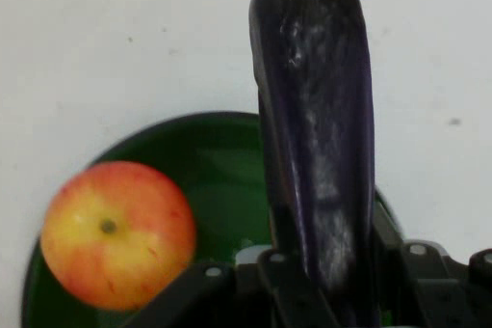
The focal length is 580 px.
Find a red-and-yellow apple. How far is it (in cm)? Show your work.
Position in the image: (116, 233)
Opposite edges: (61, 284), (174, 184)
Span in the image = √((174 - 61)² + (284 - 184)²) = 151 px
Actual span ≈ 7.8 cm
Depth = focal length × actual span / span in the image = 580 × 7.8 / 151 = 30.0 cm
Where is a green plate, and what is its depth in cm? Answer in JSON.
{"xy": [213, 165], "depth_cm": 36.8}
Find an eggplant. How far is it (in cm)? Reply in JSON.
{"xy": [315, 133], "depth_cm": 17.3}
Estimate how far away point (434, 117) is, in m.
0.379
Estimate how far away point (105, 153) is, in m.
0.355
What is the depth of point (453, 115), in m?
0.378
